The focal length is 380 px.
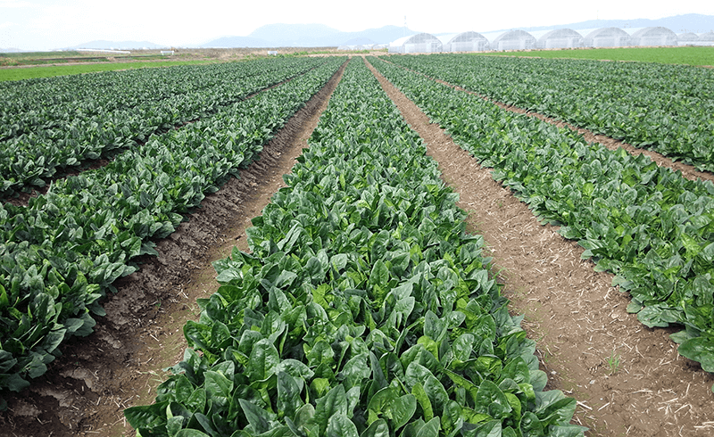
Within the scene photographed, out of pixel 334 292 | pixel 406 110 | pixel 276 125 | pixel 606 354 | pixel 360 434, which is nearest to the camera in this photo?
pixel 360 434

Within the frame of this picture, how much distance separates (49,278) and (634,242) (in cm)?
726

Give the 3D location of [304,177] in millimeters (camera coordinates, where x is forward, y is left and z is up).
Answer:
(7375, 1016, 790)

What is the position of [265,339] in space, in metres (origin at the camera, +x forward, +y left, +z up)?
(2.89, 0.70, -0.92)

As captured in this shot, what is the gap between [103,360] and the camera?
14.3 ft

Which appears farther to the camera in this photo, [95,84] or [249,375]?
[95,84]

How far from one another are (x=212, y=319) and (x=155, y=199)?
415cm

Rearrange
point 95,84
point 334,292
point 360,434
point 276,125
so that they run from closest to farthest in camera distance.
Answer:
point 360,434 < point 334,292 < point 276,125 < point 95,84

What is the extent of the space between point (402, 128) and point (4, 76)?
46.2 m

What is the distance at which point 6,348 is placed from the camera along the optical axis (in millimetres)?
3660

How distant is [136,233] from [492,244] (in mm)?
6137

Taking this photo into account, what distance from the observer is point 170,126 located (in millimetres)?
15039

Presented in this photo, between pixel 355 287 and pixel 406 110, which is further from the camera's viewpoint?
pixel 406 110

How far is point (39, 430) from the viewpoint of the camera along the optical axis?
3.56 metres

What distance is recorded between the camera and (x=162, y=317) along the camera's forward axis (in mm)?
5328

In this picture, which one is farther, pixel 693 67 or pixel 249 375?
pixel 693 67

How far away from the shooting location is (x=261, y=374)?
285 cm

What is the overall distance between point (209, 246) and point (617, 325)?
659cm

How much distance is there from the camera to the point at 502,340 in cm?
325

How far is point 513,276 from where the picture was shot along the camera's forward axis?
6172 mm

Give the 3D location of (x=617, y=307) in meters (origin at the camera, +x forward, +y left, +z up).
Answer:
(4.94, -3.39, -1.16)

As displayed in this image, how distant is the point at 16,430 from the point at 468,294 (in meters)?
4.40

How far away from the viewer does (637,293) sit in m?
4.65
